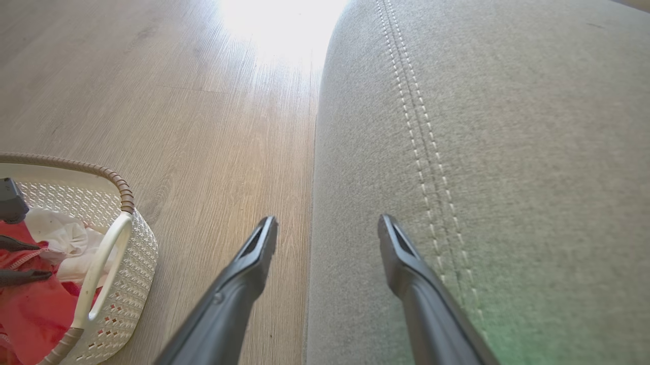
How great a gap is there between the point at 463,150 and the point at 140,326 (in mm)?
439

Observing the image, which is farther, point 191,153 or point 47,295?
point 191,153

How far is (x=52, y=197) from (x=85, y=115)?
27.1cm

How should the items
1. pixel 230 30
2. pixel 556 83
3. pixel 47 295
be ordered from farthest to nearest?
pixel 230 30, pixel 47 295, pixel 556 83

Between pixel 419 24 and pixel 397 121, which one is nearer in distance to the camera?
pixel 397 121

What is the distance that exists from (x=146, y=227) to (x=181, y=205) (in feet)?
0.36

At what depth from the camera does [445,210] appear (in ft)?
0.33

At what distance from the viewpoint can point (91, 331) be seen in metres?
0.22

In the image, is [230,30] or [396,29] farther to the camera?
[230,30]

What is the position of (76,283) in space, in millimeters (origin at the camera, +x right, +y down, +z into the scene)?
(-303, 123, 297)

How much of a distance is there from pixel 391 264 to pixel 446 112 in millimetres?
86

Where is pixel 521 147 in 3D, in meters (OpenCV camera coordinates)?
(0.083, -0.015, 0.106)

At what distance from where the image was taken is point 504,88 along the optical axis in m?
0.13

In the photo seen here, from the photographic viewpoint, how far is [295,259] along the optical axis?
41.6cm

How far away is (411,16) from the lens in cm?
18.7

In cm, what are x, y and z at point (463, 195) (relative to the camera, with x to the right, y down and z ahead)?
(5.6, 0.5, 10.2)

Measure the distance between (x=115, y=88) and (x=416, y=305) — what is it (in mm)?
757

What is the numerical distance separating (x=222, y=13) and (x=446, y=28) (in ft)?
2.92

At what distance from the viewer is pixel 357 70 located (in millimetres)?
204

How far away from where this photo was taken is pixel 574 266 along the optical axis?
0.260ft

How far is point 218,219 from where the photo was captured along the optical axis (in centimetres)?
43.3

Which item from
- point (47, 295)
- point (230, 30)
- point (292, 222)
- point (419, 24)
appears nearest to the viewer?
point (419, 24)

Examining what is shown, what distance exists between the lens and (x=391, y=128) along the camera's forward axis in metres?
0.14
